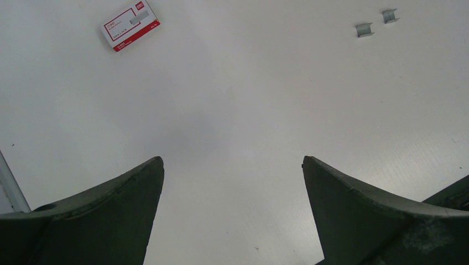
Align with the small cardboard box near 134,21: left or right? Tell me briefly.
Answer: I'd say left.
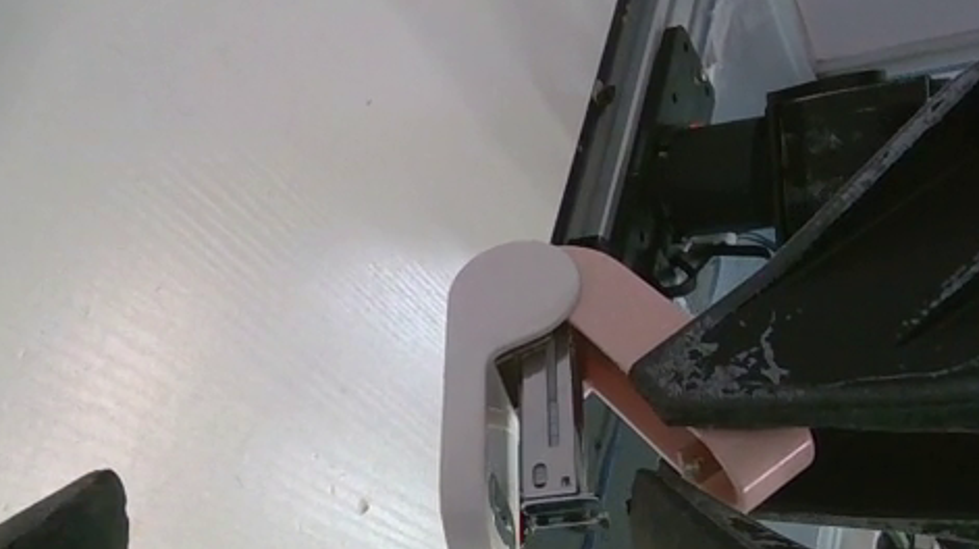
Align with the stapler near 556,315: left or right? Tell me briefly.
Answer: I'd say right.
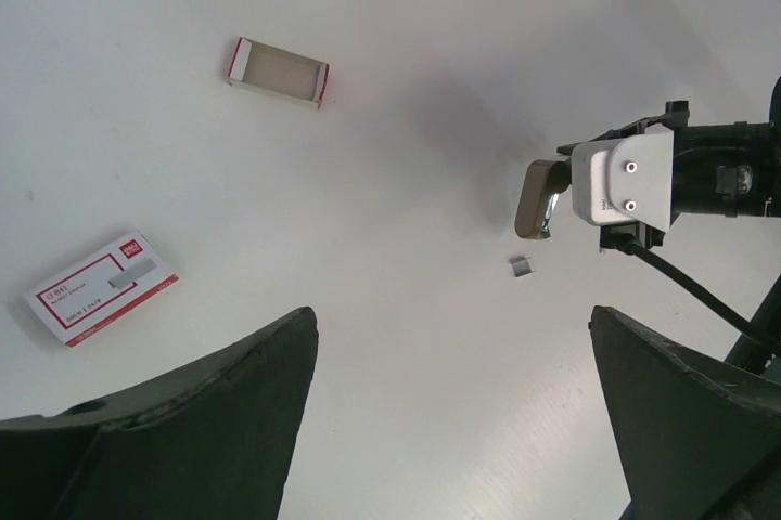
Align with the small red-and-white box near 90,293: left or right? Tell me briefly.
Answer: I'd say left.
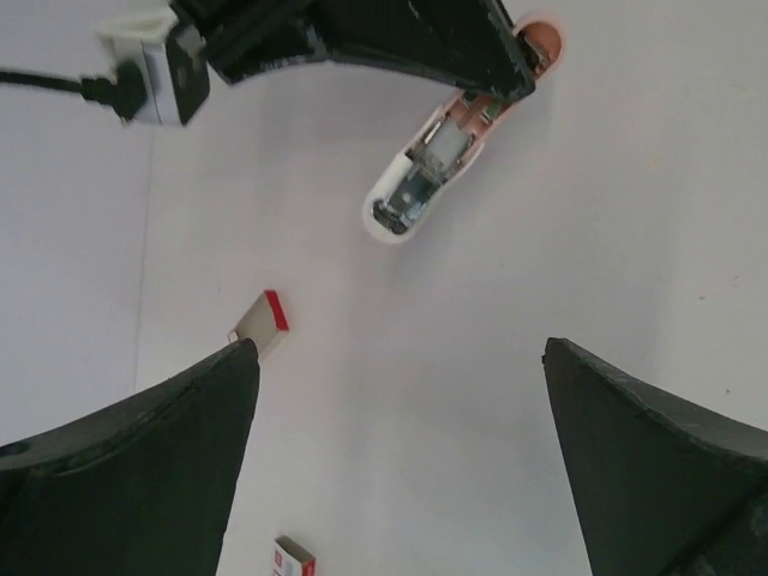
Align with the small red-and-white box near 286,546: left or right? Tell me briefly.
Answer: I'd say left.
